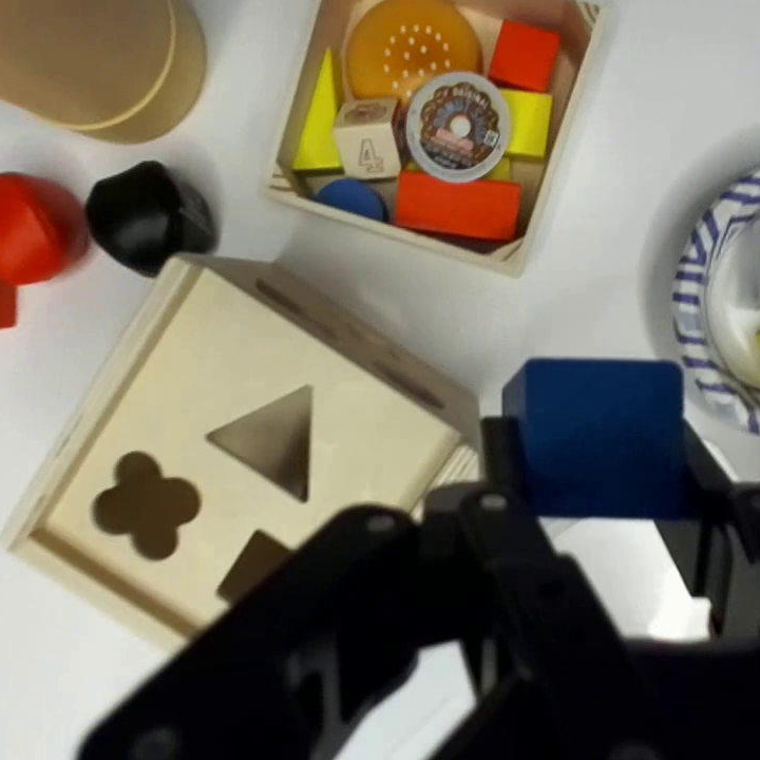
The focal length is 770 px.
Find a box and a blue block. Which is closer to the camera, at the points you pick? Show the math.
Box: at (497, 257), depth ~ 36.6 cm
Blue block: at (595, 410), depth ~ 14.6 cm
Comparison: 14.6 < 36.6
Answer: blue block
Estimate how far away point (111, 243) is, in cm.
38.8
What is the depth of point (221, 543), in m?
0.316
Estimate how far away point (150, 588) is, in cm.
32.0
